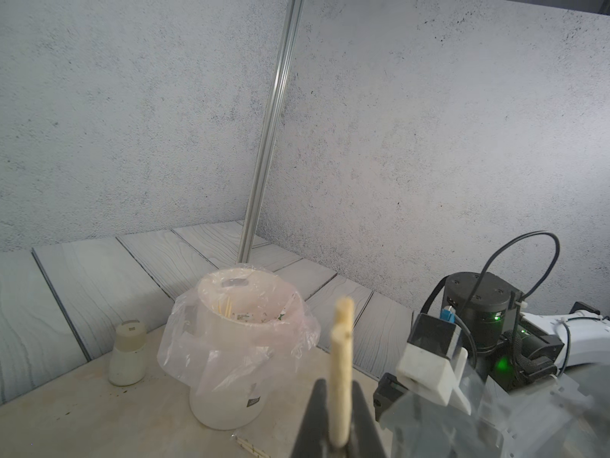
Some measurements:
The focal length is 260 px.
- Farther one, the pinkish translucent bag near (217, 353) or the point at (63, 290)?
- The point at (63, 290) is the farther one.
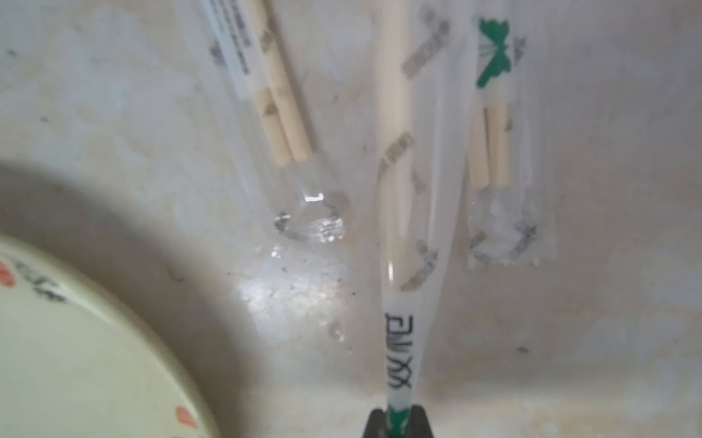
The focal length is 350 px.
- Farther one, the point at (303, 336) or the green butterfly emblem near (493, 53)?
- The point at (303, 336) is the farther one.
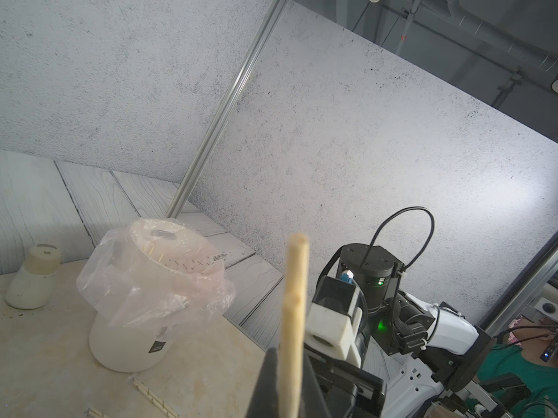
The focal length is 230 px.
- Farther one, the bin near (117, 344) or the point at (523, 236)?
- The point at (523, 236) is the farther one.
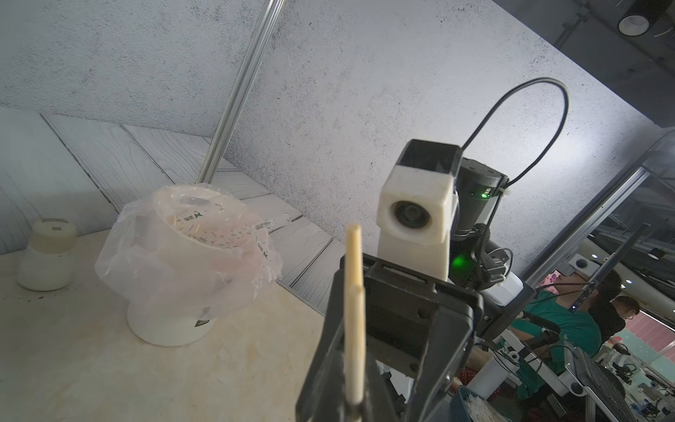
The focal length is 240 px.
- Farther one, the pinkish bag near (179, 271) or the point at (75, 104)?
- The point at (75, 104) is the farther one.
